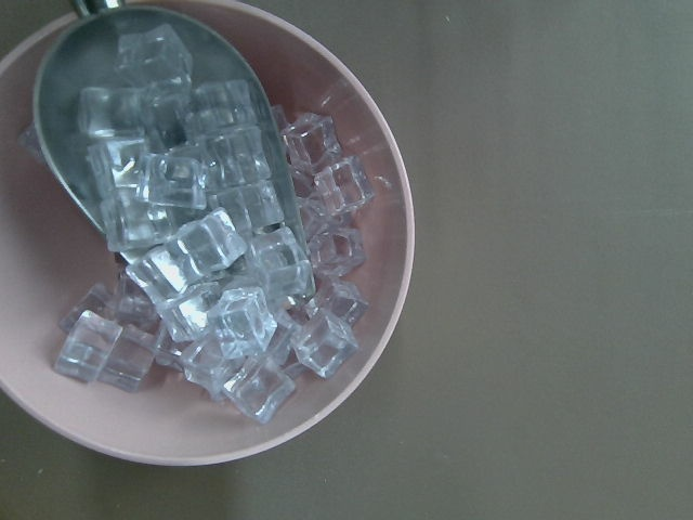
distance from the spot at x=91, y=158 to the pink ice bowl near x=368, y=358:
15.0 cm
greater camera distance (the spot at x=91, y=158, the spot at x=558, y=377):
The spot at x=558, y=377
deeper of the pink ice bowl near x=368, y=358 and the spot at x=191, y=488:
The spot at x=191, y=488
